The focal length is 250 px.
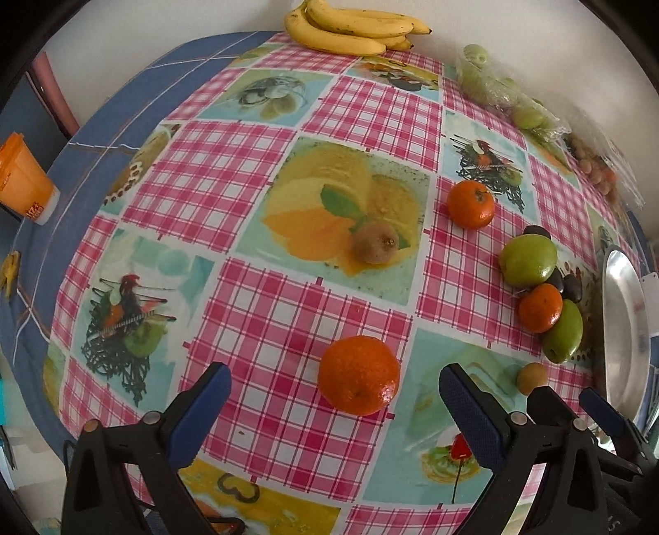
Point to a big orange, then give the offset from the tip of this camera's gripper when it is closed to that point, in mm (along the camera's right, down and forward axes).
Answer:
(358,381), offset (11, 5, -27)

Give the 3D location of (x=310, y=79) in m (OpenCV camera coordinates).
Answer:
(-0.026, -0.235, 0.210)

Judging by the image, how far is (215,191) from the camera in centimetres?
16.2

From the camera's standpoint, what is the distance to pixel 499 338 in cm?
14.8

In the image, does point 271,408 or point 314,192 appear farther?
point 314,192

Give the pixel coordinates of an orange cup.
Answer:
(21,181)

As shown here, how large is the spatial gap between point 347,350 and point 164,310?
11.8cm

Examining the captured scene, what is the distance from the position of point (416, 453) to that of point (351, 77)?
35.6 cm

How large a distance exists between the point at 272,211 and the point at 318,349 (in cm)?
9.5

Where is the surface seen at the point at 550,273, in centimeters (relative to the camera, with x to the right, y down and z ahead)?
(15.7, -1.2, 13.4)

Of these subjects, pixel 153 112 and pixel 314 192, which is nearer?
pixel 314 192

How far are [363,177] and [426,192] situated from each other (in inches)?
1.99

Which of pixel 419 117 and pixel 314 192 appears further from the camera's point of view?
pixel 419 117

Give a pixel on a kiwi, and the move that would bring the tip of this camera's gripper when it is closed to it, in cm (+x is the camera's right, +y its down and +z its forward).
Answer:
(376, 242), offset (2.3, -6.1, 0.5)

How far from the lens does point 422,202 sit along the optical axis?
0.172m

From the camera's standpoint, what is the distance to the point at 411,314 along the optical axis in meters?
0.148

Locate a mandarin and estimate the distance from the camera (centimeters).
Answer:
(470,205), 14.4 centimeters

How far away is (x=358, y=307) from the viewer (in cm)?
14.7

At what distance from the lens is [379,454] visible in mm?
123

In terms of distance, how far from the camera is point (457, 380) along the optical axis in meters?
0.088

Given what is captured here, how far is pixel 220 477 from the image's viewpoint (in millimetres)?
110
